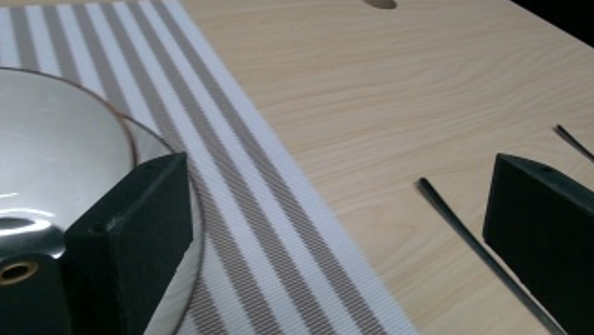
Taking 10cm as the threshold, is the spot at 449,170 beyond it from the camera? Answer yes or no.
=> yes
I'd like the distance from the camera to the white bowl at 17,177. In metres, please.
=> 0.168m
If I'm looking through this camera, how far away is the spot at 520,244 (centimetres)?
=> 8.6cm
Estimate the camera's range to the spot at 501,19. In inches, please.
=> 20.5in
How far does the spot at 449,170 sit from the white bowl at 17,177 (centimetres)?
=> 25.7cm
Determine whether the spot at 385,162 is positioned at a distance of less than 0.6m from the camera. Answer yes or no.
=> yes
